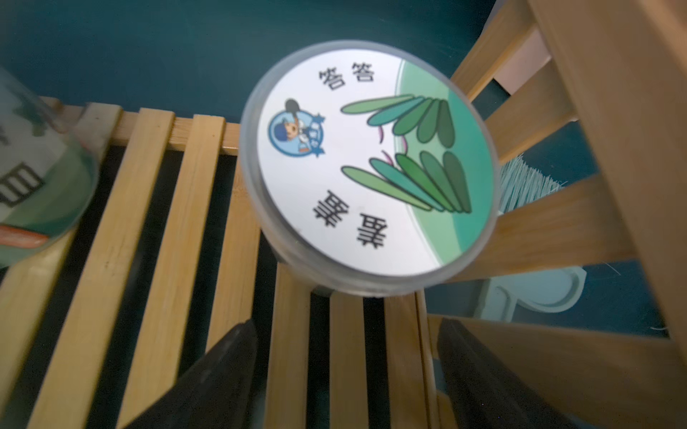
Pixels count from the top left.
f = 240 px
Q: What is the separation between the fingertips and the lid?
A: About 2.7 inches
